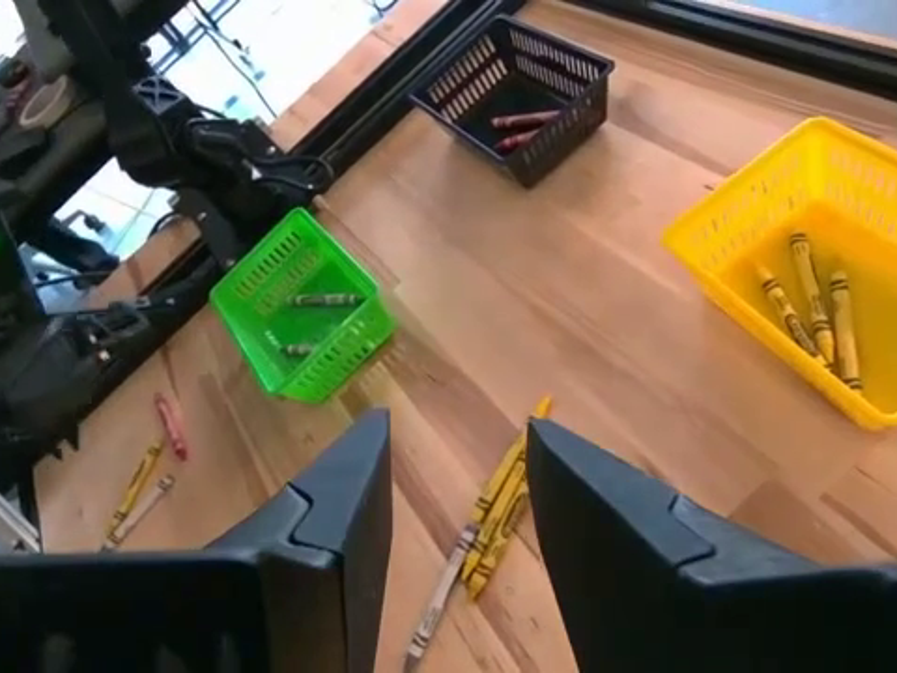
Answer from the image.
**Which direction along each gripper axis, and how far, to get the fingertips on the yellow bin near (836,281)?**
22.5 centimeters right, 3.4 centimeters down, 23.2 centimeters forward.

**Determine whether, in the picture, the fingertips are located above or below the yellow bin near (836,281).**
Below.

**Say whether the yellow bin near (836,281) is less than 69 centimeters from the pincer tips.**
Yes.

